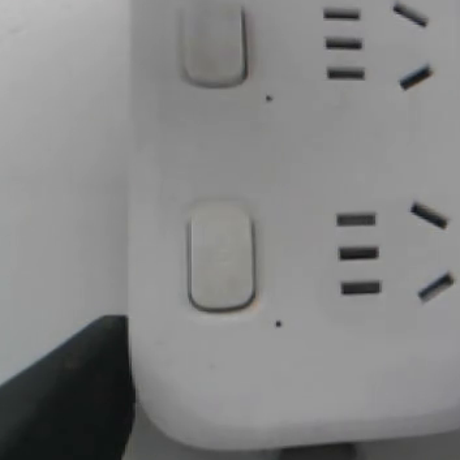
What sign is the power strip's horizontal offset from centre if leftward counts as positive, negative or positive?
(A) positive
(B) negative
(B)
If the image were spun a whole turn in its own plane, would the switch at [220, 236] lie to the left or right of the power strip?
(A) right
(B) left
(B)
